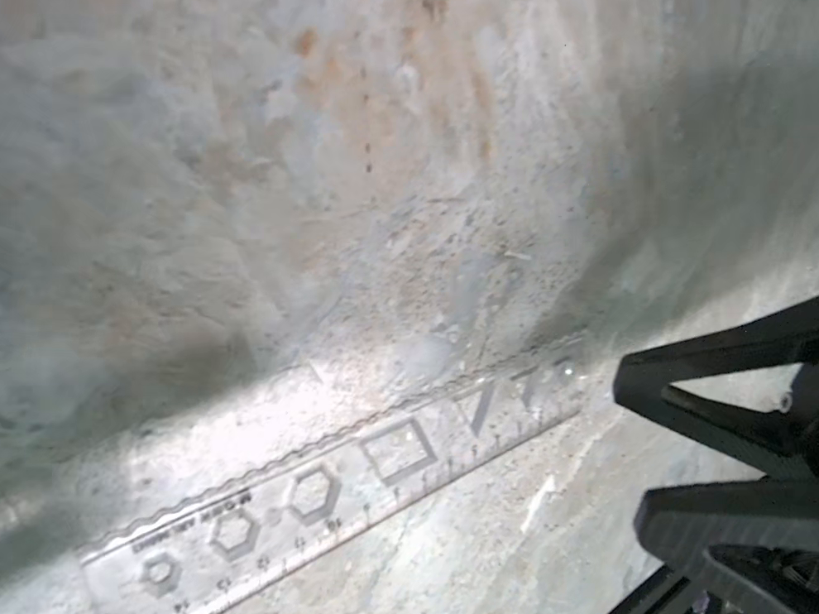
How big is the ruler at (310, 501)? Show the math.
Real size ~ 15.6 cm
Edges: (98, 608), (582, 366)
Size in pixels = sqrt((582 - 98)**2 + (608 - 366)**2) = 541 px
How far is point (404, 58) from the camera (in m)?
0.129
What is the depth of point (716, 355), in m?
0.162
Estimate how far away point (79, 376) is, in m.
0.105
